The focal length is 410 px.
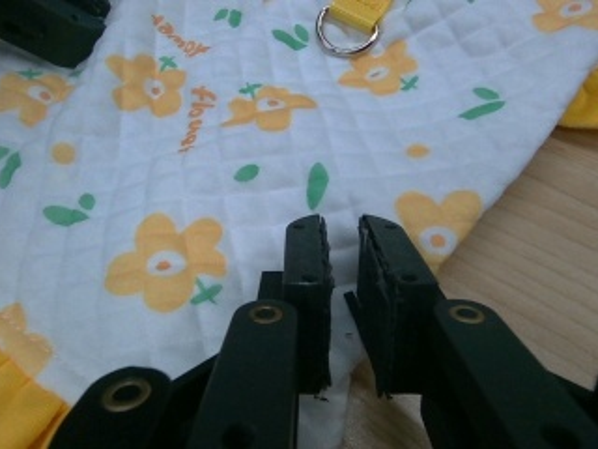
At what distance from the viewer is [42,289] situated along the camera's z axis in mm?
92

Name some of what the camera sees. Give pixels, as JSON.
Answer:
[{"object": "metal ring", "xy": [344, 36]}]

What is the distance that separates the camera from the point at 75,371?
0.084 meters

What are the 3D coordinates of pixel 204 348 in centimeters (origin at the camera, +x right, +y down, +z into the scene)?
(-1.9, 2.6, 8.4)

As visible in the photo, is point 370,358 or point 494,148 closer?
point 370,358

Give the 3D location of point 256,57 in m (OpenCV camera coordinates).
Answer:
(-0.015, -0.060, 0.146)

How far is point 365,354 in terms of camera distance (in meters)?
0.085

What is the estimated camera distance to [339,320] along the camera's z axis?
0.088m

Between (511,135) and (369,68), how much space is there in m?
0.057

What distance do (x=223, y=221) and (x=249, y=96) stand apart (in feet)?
0.168

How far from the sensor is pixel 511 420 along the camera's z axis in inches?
1.82

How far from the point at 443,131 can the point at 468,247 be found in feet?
0.110

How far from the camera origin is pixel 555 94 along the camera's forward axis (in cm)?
11.2

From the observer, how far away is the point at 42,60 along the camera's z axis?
0.155 meters

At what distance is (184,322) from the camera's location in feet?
0.281

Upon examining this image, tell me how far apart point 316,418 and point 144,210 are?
0.198 feet

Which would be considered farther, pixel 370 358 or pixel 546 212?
pixel 546 212

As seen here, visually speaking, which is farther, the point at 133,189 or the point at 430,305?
the point at 133,189
